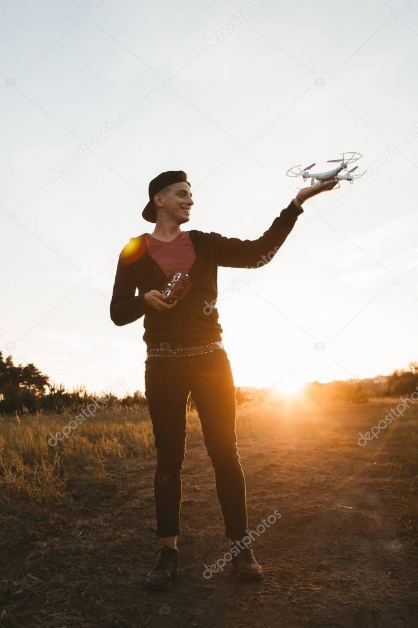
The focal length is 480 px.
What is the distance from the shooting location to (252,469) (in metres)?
5.18

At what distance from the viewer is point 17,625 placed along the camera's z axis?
238 cm

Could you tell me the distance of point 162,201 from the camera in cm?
321

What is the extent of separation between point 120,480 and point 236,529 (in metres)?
2.29

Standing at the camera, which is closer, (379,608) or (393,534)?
(379,608)

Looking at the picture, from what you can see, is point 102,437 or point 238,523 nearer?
point 238,523

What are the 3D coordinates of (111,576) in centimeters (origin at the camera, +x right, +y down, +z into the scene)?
(-59, 159, 292)

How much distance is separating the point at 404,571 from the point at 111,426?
529cm

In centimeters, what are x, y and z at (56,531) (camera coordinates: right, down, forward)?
(-115, 163, 362)

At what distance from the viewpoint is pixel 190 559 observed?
3133 mm

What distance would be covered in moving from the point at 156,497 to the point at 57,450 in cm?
311

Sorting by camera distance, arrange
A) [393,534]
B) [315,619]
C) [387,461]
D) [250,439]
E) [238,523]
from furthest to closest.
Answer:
[250,439]
[387,461]
[393,534]
[238,523]
[315,619]

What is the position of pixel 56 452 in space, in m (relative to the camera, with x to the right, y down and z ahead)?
(-1.70, 1.54, 5.38)

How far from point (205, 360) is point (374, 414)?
9877 mm

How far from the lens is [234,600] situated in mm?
2520

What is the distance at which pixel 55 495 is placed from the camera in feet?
13.8

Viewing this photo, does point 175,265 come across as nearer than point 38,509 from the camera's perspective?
Yes

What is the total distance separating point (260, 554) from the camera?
315 centimetres

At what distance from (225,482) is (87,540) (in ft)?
4.18

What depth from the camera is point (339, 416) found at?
37.9 ft

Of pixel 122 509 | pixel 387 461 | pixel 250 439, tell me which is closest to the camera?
pixel 122 509

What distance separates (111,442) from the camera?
239 inches

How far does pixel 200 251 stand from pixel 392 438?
219 inches
